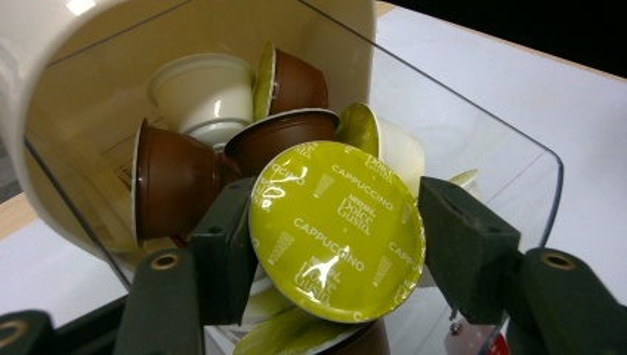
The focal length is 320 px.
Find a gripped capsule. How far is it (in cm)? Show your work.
Position in the image: (337, 231)
Opposite edges: (269, 277), (405, 185)
Apparent size = √((405 − 269)² + (277 − 185)²) = 164 px
Real size ≈ 4.5 cm
Depth = focal length × real size / apparent size = 320 × 4.5 / 164 = 8.8 cm
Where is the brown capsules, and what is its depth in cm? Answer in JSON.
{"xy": [173, 181], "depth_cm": 11.2}
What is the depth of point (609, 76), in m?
0.355
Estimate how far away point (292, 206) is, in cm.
8.5
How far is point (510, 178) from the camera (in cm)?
28.2
